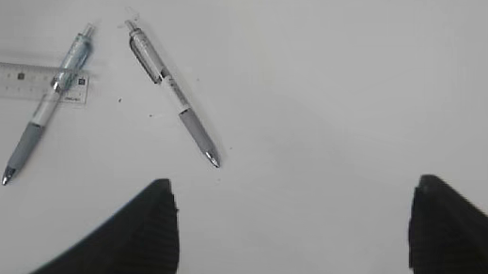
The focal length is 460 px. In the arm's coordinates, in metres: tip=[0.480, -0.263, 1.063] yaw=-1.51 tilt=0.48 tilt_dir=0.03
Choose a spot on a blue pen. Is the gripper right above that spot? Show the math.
Blue pen: pixel (45, 107)
Where the gripper would land: (279, 140)
Offset right in the picture ≈ -0.196 m
Offset up in the picture ≈ 0.029 m
Picture right, in the arm's axes = (cos(yaw), sin(yaw)) = (cos(-1.51), sin(-1.51)) = (0.061, -0.998)
Picture up, in the arm's axes = (-sin(yaw), cos(yaw)) = (0.998, 0.061)
Move = offset right · picture right + offset up · picture up = -0.196 · (0.061, -0.998) + 0.029 · (0.998, 0.061) = (0.017, 0.197) m
New position = tip + move = (0.480, -0.263) + (0.017, 0.197) = (0.497, -0.066) m
Distance to move = √(0.017² + 0.197²) = 0.198 m
Lined up (within 0.02 m)? 0.198 ≥ 0.02, so no
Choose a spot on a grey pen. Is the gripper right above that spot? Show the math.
Grey pen: pixel (173, 94)
Where the gripper would land: (279, 140)
Offset right in the picture ≈ -0.091 m
Offset up in the picture ≈ 0.041 m
Picture right, in the arm's axes = (cos(yaw), sin(yaw)) = (cos(-1.51), sin(-1.51)) = (0.061, -0.998)
Picture up, in the arm's axes = (-sin(yaw), cos(yaw)) = (0.998, 0.061)
Move = offset right · picture right + offset up · picture up = -0.091 · (0.061, -0.998) + 0.041 · (0.998, 0.061) = (0.035, 0.093) m
New position = tip + move = (0.480, -0.263) + (0.035, 0.093) = (0.515, -0.170) m
Distance to move = √(0.035² + 0.093²) = 0.099 m
Lined up (within 0.02 m)? 0.099 ≥ 0.02, so no
